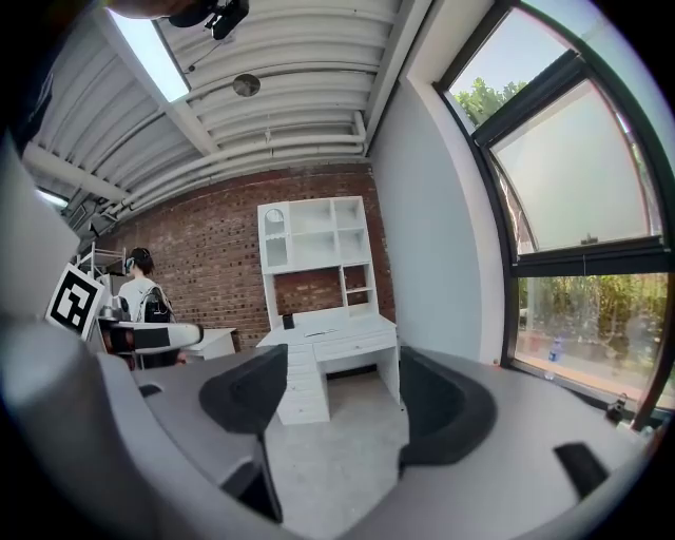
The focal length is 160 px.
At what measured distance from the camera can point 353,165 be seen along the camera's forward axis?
1847 mm

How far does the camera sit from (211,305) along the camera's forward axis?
1.578 m

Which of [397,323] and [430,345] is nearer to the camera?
[430,345]

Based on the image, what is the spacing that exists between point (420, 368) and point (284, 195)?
2.042 metres

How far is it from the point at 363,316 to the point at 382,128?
1996mm

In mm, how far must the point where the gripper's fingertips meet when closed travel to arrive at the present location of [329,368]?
1878

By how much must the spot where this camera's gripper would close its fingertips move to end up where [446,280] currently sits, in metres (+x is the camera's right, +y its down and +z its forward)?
(0.700, 0.008, 0.827)

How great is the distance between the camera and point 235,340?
1595mm

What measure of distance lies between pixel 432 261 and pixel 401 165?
896 mm

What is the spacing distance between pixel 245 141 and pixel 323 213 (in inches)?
57.67

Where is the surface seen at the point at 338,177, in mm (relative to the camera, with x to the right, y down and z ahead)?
(-36, -1155, 1814)

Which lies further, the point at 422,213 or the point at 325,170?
the point at 325,170

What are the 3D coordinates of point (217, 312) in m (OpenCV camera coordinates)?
(-1.459, 0.499, 1.583)

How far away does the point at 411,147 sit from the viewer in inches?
39.88

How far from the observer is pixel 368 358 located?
168.1 cm

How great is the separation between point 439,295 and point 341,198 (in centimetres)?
121.1

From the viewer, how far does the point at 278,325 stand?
1489 mm

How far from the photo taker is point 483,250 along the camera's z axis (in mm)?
674

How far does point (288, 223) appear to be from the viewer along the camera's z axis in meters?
1.390

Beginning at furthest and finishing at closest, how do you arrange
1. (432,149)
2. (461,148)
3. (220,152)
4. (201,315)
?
(201,315)
(220,152)
(432,149)
(461,148)

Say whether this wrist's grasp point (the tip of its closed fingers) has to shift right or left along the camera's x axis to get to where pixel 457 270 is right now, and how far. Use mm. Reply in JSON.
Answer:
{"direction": "right", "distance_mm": 704}

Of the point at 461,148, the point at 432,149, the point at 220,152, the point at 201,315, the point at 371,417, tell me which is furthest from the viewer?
the point at 201,315

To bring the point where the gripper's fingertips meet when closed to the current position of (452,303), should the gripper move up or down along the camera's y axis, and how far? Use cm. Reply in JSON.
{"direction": "down", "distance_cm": 15.6}

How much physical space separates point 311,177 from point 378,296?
1.645m

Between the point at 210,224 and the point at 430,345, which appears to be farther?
the point at 210,224

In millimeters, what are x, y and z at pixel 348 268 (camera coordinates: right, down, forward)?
(85, -25, 1768)

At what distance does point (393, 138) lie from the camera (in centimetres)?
121.0
